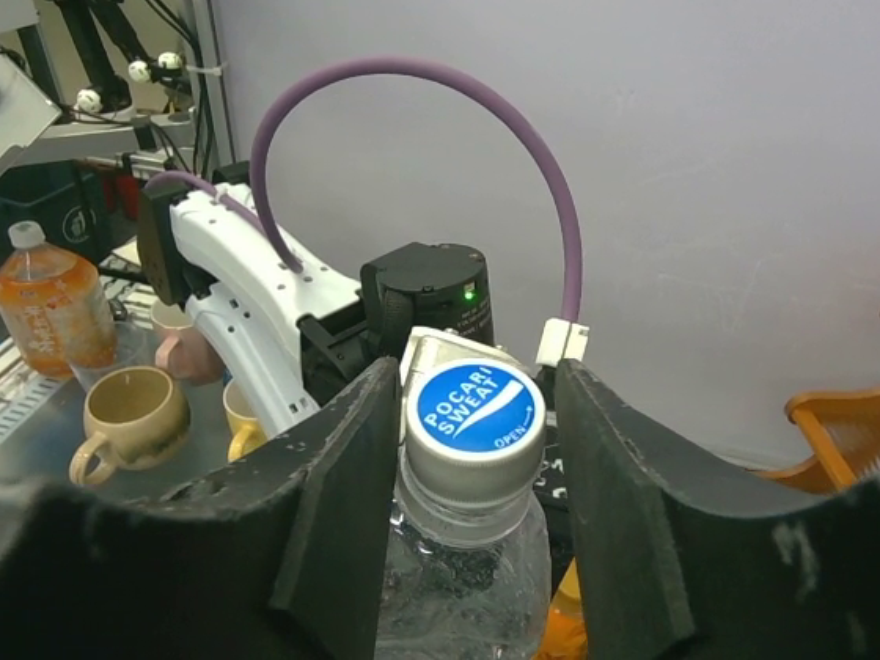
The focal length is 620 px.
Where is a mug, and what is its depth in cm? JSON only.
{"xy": [137, 417], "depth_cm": 68.3}
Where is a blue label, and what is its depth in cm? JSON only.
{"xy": [476, 407], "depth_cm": 12.6}
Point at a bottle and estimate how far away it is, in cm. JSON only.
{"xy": [51, 299], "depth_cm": 70.0}
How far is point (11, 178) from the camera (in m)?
2.06
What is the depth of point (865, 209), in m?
0.62
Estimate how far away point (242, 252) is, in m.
0.44
